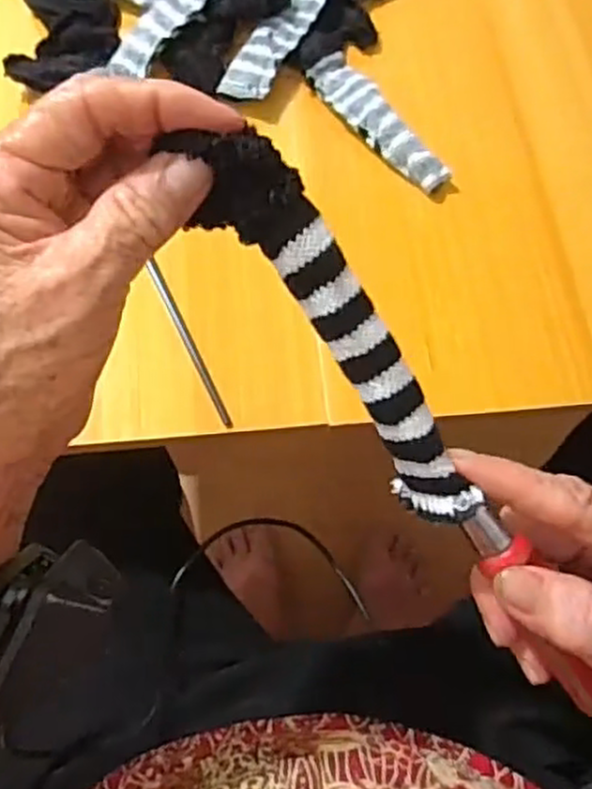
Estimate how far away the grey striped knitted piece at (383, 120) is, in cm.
49.5
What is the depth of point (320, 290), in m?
0.234
